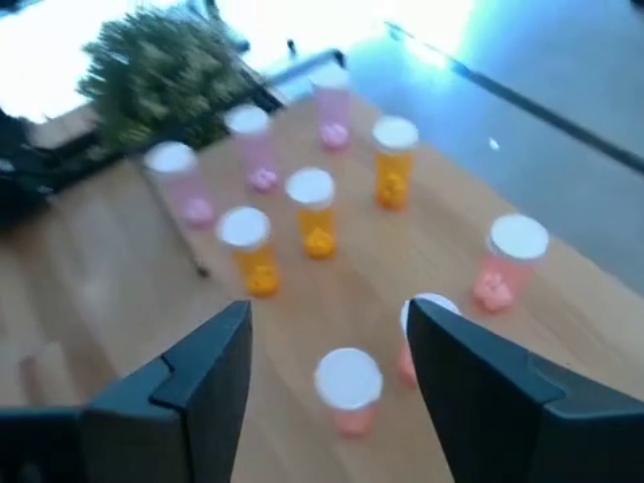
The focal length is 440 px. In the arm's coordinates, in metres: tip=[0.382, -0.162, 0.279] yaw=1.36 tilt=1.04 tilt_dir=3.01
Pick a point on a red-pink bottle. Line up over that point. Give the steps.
Red-pink bottle: pixel (348, 383)
Spot straight below the gripper: (349, 399)
Offset right in the image ≈ 0.000 m
Offset up in the image ≈ 0.006 m
Image right, in the arm's axes = (cos(yaw), sin(yaw)) = (cos(1.36), sin(1.36)) = (0.209, 0.978)
Image up, in the arm's axes = (-sin(yaw), cos(yaw)) = (-0.978, 0.209)
Move = offset right × image right + offset up × image up = 0.000 × (0.209, 0.978) + 0.006 × (-0.978, 0.209) = (-0.006, 0.001) m
Target = tip + move = (0.382, -0.162) + (-0.006, 0.001) = (0.376, -0.161) m
Length of the move = √((-0.006)² + 0.001²) = 0.006 m
Already lined up (within 0.02 m)? 0.006 < 0.02, so yes
